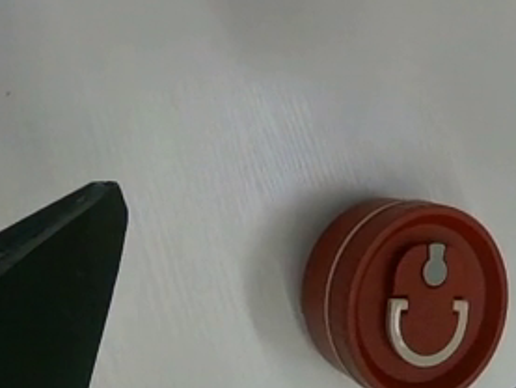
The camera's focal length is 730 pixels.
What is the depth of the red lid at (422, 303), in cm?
44.5
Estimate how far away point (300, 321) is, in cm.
44.6
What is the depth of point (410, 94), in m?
0.49
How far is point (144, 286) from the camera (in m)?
0.40
